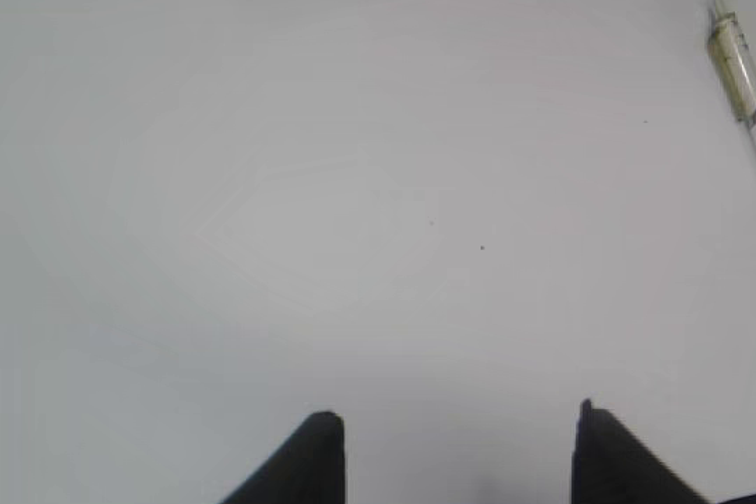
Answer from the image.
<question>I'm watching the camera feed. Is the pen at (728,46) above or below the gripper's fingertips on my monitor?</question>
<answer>above</answer>
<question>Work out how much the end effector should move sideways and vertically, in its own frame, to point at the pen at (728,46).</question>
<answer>right 12.5 cm / up 5.8 cm</answer>
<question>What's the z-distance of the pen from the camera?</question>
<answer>approximately 31.9 cm</answer>
